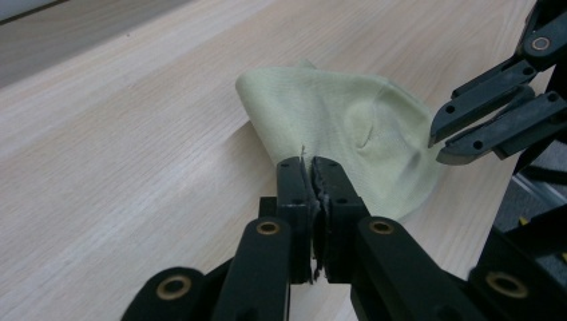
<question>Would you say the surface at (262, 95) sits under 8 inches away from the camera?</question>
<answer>yes</answer>
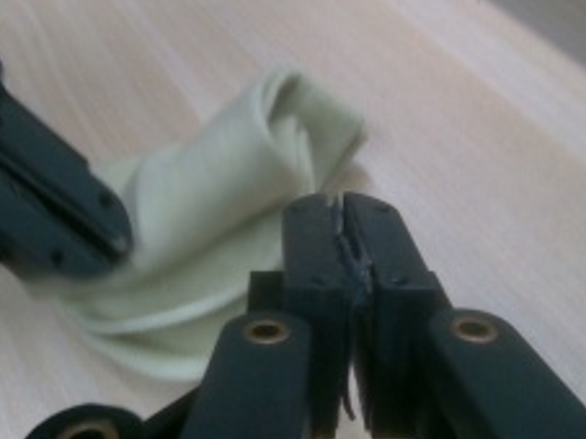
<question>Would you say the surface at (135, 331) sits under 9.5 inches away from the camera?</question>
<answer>yes</answer>
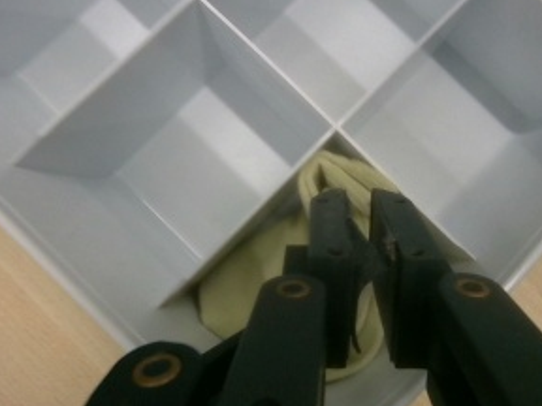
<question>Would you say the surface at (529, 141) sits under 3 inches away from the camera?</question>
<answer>no</answer>
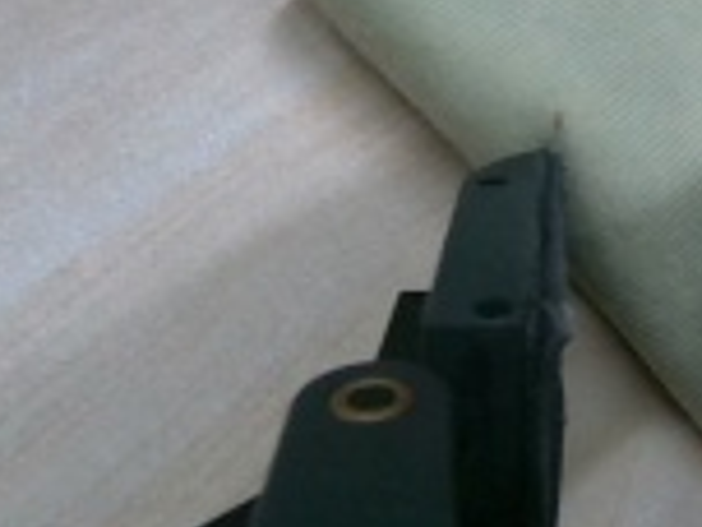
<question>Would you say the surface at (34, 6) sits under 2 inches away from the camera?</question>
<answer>no</answer>
